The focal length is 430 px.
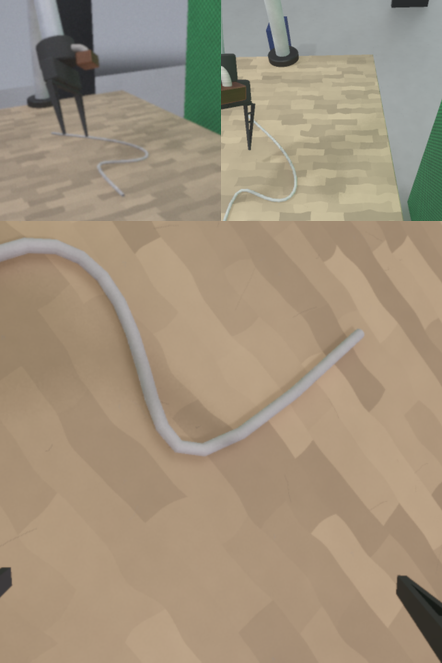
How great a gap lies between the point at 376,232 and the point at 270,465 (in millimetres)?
154

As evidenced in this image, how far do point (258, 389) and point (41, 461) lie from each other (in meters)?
0.10

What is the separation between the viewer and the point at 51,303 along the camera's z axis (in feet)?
0.56

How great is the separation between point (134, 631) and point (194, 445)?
0.07 m

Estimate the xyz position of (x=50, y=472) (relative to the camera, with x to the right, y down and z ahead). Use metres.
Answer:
(-0.062, 0.011, 0.158)

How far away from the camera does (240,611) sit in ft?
0.57

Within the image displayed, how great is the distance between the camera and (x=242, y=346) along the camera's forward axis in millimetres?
198

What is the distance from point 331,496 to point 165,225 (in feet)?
0.47

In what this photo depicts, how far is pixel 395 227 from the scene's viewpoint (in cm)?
25.1

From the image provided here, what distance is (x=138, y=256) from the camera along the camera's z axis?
18.6cm

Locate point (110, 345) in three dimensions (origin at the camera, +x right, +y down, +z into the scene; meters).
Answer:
(-0.044, -0.039, 0.175)

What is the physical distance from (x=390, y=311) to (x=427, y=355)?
0.03m

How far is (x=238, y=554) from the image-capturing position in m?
0.18

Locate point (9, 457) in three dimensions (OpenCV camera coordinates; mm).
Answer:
(-74, 5, 154)

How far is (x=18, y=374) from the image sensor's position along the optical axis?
160 millimetres

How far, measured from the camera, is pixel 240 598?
0.18m

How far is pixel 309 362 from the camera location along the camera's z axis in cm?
21.0

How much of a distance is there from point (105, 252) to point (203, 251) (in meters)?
0.04
